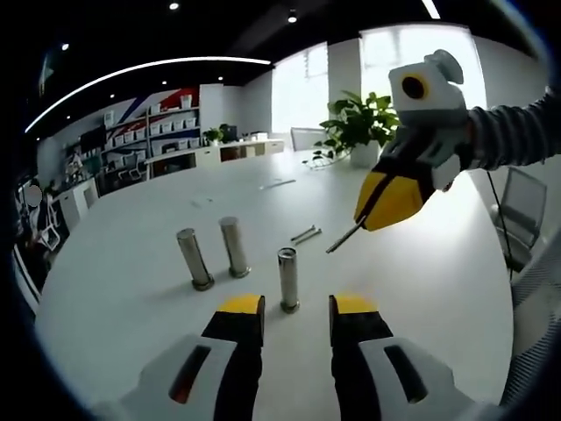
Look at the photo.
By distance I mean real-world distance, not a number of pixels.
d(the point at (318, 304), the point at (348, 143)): 70.5cm
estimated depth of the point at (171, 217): 33.2cm
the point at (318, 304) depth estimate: 16.0cm
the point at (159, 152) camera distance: 370.4cm
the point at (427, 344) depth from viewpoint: 10.0cm
